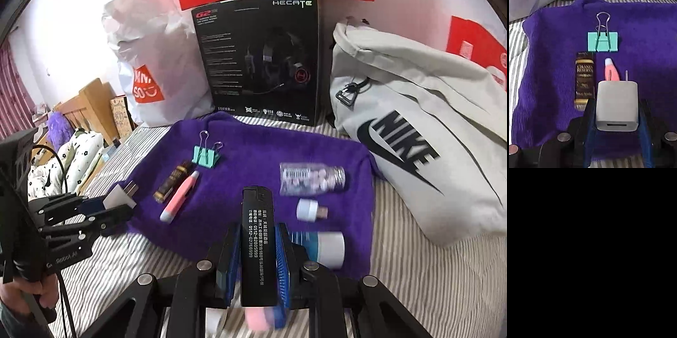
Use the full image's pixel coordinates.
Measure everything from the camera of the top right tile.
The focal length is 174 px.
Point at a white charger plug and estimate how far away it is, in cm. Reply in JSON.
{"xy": [617, 106], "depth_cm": 10.1}
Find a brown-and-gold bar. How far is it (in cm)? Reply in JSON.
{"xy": [584, 81], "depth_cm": 19.8}
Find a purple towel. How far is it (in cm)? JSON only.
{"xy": [647, 30], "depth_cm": 28.1}
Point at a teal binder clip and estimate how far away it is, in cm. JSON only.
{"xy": [603, 41], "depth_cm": 23.6}
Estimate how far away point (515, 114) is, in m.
0.13
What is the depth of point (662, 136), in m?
0.08
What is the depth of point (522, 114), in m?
0.13
